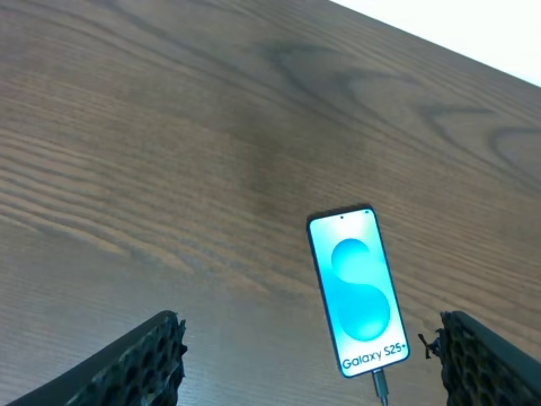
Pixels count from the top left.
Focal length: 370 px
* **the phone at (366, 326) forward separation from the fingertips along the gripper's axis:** 7.8in
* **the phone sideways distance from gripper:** 2.3in to the right
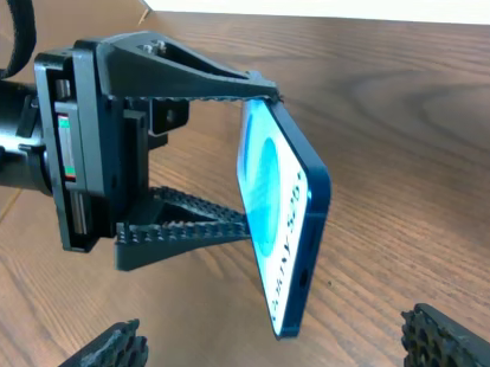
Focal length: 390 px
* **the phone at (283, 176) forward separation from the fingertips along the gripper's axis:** 2.6in
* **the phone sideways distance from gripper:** 0.4in to the right
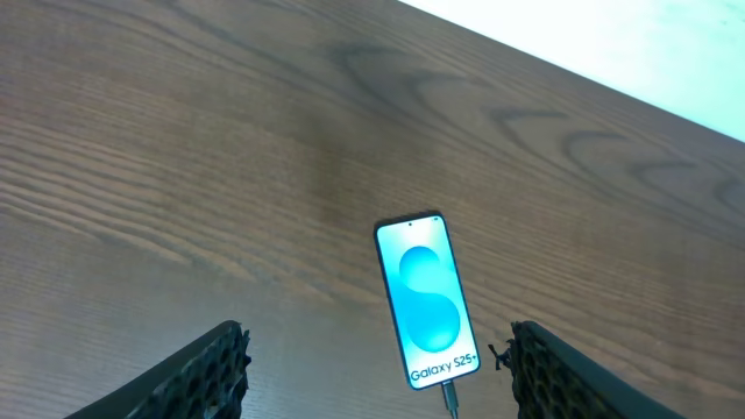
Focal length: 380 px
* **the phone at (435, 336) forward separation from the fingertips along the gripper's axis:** 7.8in
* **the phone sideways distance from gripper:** 2.3in to the right
